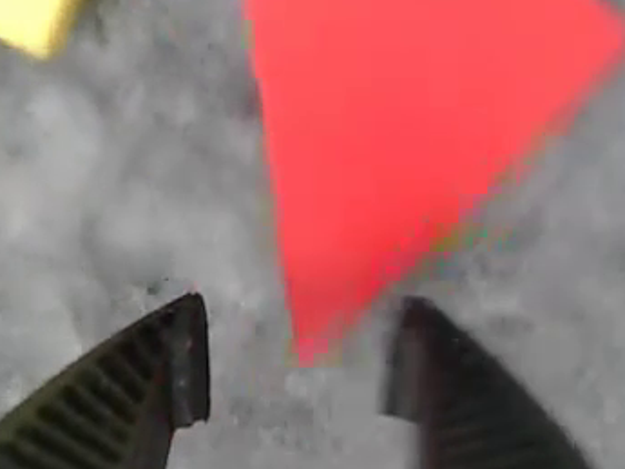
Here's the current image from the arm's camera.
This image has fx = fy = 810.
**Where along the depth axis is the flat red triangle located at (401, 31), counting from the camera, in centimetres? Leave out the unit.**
11.5

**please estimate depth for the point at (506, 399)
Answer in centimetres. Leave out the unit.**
10.8

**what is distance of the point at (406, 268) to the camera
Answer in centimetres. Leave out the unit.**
13.6

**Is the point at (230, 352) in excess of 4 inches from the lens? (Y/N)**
Y

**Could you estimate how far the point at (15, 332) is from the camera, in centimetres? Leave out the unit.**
15.1

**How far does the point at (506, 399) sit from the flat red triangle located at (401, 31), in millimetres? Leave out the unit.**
52

